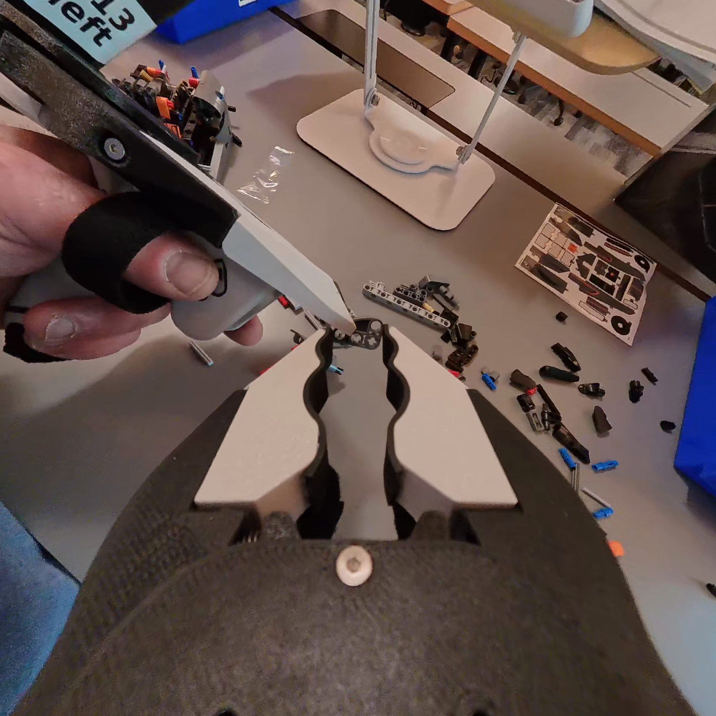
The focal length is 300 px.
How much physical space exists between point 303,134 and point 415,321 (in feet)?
0.871

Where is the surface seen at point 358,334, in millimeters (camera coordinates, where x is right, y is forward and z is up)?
(0, 144, 11)

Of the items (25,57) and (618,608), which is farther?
(25,57)

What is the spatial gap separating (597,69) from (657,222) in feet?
1.027

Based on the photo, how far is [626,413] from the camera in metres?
0.288

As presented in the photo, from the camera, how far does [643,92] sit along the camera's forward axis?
4.493 feet

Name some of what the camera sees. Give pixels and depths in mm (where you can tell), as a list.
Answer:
- grey table (387, 240): 316 mm
- sticker sheet (589, 271): 363 mm
- clear bag (267, 174)
- partly built model (186, 108): 288 mm
- long light grey beam (407, 306): 277 mm

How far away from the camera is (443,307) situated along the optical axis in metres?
0.294

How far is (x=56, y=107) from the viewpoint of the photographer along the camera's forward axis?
0.284ft

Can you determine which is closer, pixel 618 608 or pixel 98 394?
pixel 618 608

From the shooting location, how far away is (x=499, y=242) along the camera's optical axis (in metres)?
0.351

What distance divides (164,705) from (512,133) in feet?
2.059

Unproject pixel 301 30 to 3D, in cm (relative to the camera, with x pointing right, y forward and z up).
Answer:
(-8.9, 46.9, 51.0)

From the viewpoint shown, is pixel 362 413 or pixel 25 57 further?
pixel 362 413

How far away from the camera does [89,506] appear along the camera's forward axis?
17.8cm

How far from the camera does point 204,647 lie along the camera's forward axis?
0.134ft

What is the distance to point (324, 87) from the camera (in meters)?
0.404

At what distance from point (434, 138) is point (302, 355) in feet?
1.412
